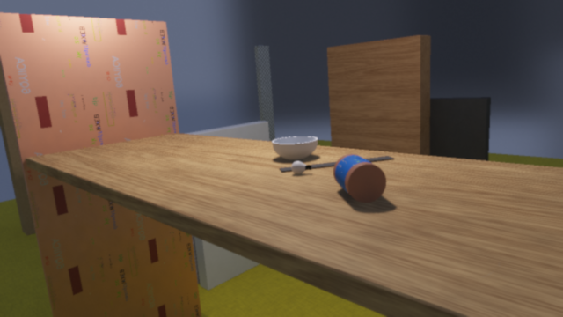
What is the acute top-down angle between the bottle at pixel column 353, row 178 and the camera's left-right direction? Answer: 83°
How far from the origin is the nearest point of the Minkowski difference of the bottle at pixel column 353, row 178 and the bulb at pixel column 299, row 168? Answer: 8.7 cm
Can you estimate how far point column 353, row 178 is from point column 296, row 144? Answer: 32.5 cm
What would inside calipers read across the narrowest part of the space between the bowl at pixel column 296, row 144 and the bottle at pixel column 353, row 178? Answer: 20.6 cm
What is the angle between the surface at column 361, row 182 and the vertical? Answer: 0°
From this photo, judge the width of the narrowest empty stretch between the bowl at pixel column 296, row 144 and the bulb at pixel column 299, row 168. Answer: 10.0 cm
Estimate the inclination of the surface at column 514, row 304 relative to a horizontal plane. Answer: 0°
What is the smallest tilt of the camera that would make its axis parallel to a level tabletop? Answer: 12°
